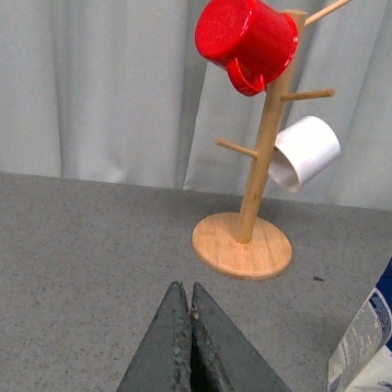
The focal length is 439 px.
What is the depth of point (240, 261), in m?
0.54
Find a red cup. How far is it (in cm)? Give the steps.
Location: (246, 38)
Edge pixels: (210, 0), (282, 71)
Span in pixels = √((282 − 210)² + (71 − 0)²) = 101 px
Physical span ≈ 9.3 cm
Distance from the camera = focal length × physical span / span in pixels = 439 × 9.3 / 101 = 40.4 cm
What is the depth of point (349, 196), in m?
0.69
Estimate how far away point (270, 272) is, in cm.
53.1
